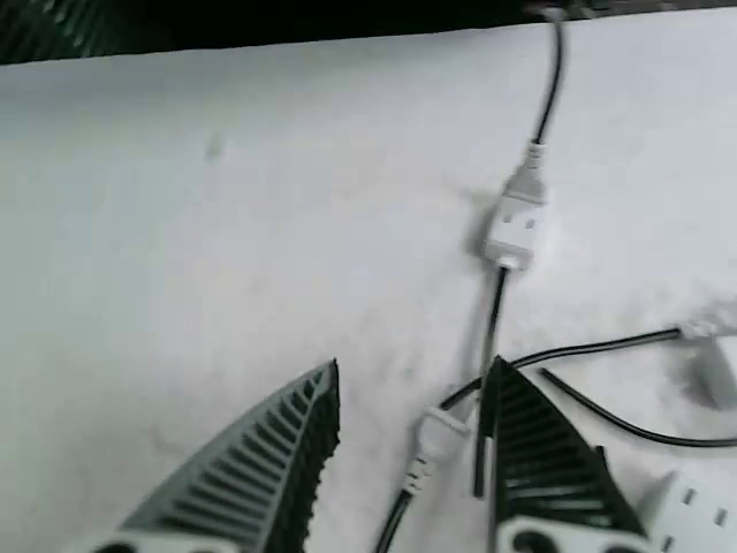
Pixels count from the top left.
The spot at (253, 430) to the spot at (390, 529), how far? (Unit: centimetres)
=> 14.5 centimetres
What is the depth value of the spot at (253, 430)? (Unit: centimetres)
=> 9.9 centimetres
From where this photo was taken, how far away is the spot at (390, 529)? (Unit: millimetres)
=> 219 millimetres
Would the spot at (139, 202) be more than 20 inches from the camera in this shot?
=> no
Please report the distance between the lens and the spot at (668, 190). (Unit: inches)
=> 11.9 inches
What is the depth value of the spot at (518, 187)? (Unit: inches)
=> 10.9 inches
